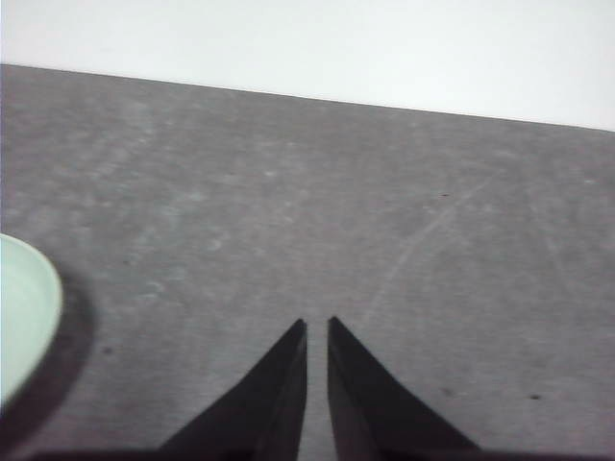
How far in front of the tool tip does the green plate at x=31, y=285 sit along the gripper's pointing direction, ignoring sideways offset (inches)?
5.2 in.
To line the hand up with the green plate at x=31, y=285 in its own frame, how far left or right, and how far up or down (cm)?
Left by 17.5 cm, then down by 5.7 cm.
